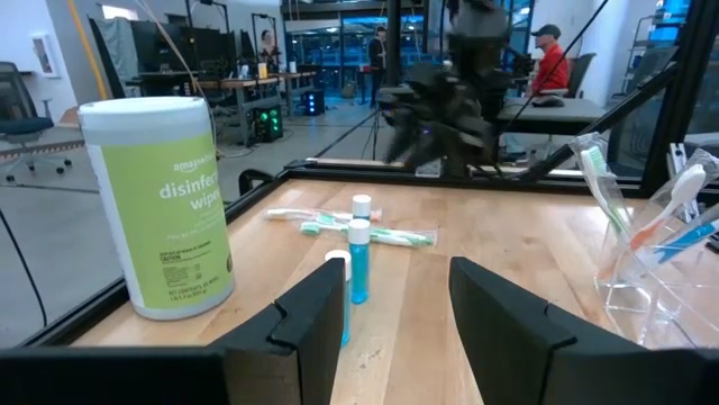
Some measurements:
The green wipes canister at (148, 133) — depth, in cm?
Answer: That's 31.1 cm.
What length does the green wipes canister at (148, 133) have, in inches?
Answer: My estimate is 8.7 in.
